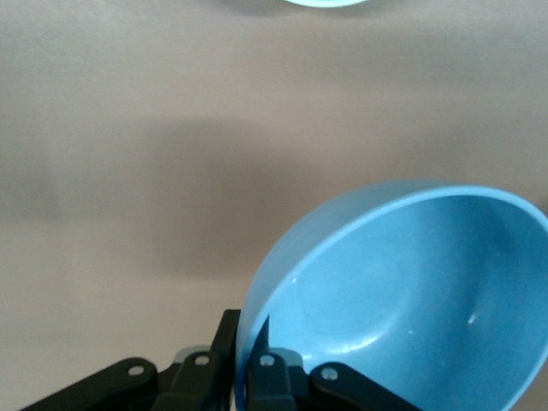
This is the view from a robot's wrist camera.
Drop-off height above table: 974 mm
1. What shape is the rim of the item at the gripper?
Round
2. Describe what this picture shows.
A black gripper holds a tilted blue bowl above a plain, pale surface, with the edge of another light-coloured item at the top.
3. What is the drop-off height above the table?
The drop-off height above the table is 974 mm.
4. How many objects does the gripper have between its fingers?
The gripper has one object between its fingers.
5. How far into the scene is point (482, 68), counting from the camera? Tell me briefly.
Somewhere near 265 millimetres.
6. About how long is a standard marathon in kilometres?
About 42 kilometres
